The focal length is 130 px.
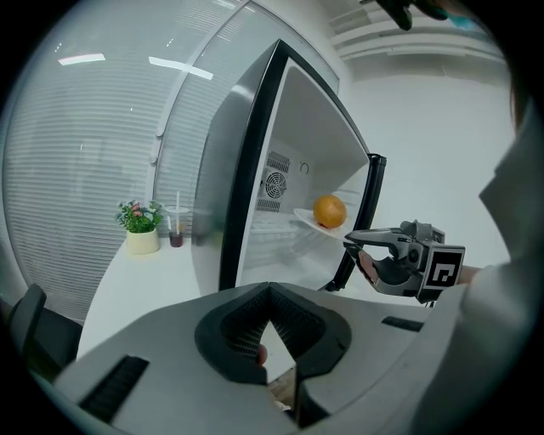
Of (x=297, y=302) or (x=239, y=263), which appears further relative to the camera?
(x=239, y=263)

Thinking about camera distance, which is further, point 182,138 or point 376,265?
point 182,138

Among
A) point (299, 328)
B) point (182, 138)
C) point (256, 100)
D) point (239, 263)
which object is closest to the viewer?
point (299, 328)

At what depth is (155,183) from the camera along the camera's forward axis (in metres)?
0.407

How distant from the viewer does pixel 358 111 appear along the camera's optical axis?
79.7 centimetres

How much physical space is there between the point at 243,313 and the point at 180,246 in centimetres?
53.0

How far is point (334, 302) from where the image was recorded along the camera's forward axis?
6.8 cm

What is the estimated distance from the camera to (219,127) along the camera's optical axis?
0.193m

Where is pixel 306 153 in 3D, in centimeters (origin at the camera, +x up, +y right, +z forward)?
(22.3, 12.1, 40.9)

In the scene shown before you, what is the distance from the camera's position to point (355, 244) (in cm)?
19.6

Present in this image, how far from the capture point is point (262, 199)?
0.384 metres

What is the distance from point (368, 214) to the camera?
0.354m

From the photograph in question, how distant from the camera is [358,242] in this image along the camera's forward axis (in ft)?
0.621

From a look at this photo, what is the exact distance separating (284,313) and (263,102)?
0.186 m

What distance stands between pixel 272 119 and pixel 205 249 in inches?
7.94

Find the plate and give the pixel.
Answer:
[306, 220]

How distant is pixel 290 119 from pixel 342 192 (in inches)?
11.29

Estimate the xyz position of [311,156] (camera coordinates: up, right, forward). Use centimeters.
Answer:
(22.0, 14.4, 42.7)
